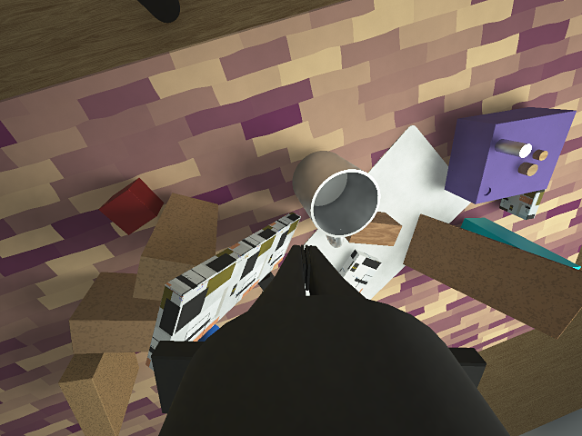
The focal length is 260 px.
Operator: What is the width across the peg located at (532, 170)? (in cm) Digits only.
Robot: 1.7
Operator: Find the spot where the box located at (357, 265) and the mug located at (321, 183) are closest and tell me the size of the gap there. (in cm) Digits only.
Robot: 8.5
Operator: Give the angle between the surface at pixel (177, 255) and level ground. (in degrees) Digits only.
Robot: 90
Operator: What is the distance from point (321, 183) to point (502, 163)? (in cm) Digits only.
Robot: 27.5
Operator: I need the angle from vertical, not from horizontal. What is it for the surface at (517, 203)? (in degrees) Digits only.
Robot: 0
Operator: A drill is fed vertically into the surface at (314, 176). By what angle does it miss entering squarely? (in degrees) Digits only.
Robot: 90
